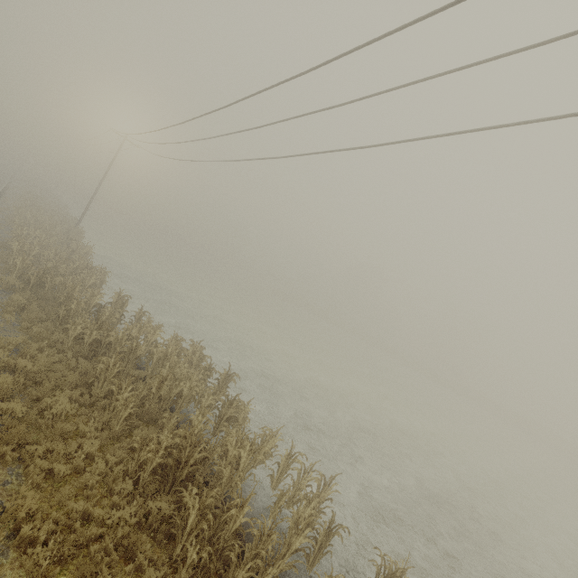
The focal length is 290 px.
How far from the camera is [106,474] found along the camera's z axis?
770cm

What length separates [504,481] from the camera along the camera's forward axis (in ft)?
71.6

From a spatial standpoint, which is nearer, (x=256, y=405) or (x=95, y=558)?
(x=95, y=558)

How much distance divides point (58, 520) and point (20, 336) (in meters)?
7.32

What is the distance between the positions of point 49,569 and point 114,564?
45.8 inches

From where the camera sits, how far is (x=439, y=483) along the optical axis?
1645cm

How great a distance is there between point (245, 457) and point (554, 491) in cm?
3210

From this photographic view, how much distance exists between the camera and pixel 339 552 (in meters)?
9.03

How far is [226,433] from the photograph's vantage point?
1045 cm

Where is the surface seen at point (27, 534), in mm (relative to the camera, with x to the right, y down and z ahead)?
(-4690, 4398, 5184)

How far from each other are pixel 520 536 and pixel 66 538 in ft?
67.2

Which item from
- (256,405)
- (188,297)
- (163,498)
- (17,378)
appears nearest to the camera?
(163,498)

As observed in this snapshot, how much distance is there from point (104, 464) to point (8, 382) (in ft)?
12.4

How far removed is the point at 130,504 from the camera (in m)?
7.18

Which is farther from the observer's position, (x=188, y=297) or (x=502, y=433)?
(x=502, y=433)

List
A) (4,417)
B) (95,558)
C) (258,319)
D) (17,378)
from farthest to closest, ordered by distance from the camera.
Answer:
(258,319)
(17,378)
(4,417)
(95,558)

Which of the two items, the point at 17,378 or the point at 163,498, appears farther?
the point at 17,378

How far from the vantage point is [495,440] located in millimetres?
33938

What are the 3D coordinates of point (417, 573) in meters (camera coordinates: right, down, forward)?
(4.29, 9.51, 9.64)

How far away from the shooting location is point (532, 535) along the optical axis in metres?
15.8
